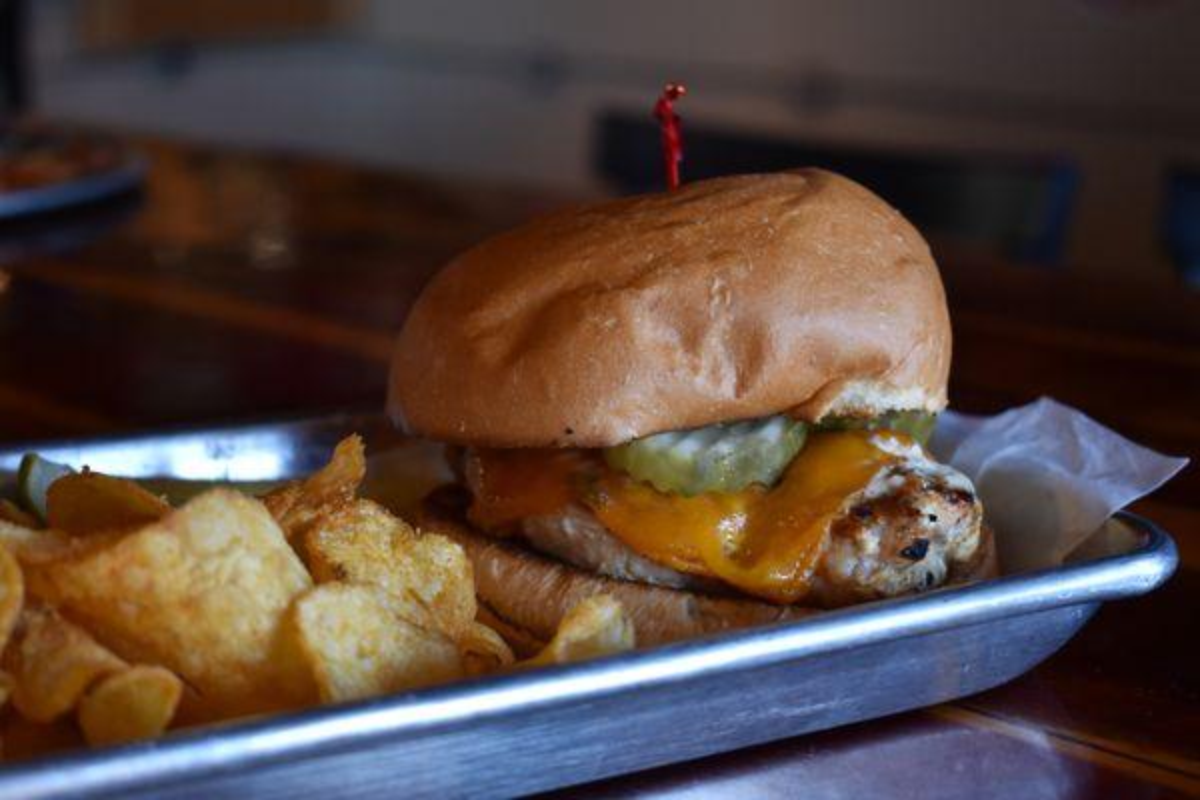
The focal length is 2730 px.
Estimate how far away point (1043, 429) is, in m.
0.614
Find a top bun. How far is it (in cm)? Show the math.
Pixel: (677, 319)
Edge pixels: (393, 359), (941, 283)
Size in the image = sqrt((941 - 393)**2 + (359 - 283)**2) = 553 px
Real size ~ 11.0 cm
Depth = focal length * real size / size in the image = 2730 * 11.0 / 553 = 54.3 cm
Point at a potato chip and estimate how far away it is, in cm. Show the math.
Pixel: (195, 601)
Edge pixels: (29, 567), (305, 667)
Size in the image = sqrt((305 - 29)**2 + (667 - 567)**2) = 294 px
Real size ~ 5.0 cm
Depth = focal length * real size / size in the image = 2730 * 5.0 / 294 = 46.4 cm
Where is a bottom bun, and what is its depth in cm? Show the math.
Pixel: (559, 589)
Edge pixels: (423, 529), (995, 573)
Size in the image = sqrt((995 - 423)**2 + (573 - 529)**2) = 574 px
Real size ~ 11.5 cm
Depth = focal length * real size / size in the image = 2730 * 11.5 / 574 = 54.7 cm
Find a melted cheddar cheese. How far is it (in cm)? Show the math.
Pixel: (699, 523)
Edge pixels: (479, 499), (835, 515)
Size in the image = sqrt((835 - 479)**2 + (515 - 499)**2) = 356 px
Real size ~ 7.0 cm
Depth = focal length * real size / size in the image = 2730 * 7.0 / 356 = 53.7 cm
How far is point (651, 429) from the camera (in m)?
0.534
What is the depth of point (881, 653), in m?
0.490
